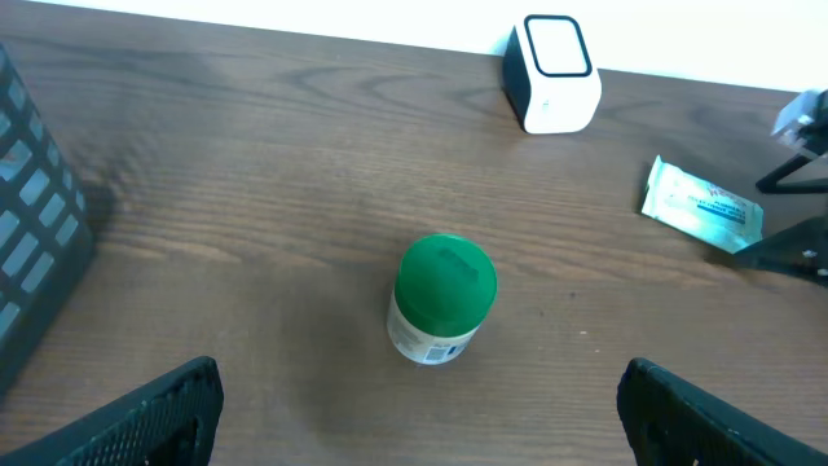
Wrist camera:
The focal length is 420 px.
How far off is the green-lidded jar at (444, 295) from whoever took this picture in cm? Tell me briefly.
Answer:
About 26.5 cm.
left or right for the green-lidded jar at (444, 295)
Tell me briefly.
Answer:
My answer: right.
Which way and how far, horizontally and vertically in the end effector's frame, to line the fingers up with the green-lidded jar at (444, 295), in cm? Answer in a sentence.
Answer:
The gripper should go 1.7 cm to the right and 7.9 cm down.
